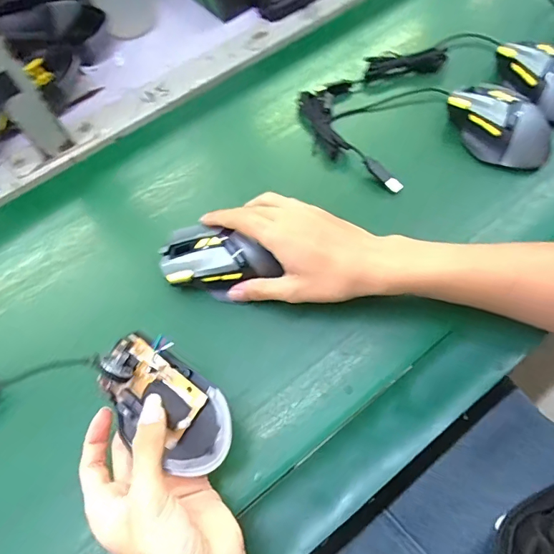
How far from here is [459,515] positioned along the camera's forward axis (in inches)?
14.90

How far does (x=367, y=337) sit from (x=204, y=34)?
452 mm

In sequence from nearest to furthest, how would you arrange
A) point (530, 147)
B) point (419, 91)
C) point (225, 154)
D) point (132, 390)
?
point (132, 390) → point (530, 147) → point (419, 91) → point (225, 154)

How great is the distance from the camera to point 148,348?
12.06 inches

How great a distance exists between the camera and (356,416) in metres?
0.34

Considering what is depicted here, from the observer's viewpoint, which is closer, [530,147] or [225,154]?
[530,147]

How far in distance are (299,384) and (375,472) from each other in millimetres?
88

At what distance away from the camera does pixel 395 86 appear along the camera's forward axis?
19.45 inches

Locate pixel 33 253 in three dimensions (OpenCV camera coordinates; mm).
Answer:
(-249, -24, 426)

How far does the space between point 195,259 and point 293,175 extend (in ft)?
0.61

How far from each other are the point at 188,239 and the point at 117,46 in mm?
335

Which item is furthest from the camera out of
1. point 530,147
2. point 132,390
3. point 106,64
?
point 106,64

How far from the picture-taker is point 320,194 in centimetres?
47.2

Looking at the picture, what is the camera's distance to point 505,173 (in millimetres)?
429

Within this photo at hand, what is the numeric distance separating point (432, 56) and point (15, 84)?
0.45m

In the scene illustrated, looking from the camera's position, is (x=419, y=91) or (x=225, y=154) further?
(x=225, y=154)

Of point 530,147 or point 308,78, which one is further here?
point 308,78

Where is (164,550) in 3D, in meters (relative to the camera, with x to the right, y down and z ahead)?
(-0.063, 0.153, 0.233)

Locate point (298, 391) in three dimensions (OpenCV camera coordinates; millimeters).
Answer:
(18, 95, 348)

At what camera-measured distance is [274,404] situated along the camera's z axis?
34.6 cm

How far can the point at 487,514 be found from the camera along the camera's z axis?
36.9 centimetres

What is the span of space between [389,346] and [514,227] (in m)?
0.18

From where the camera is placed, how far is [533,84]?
44.5cm
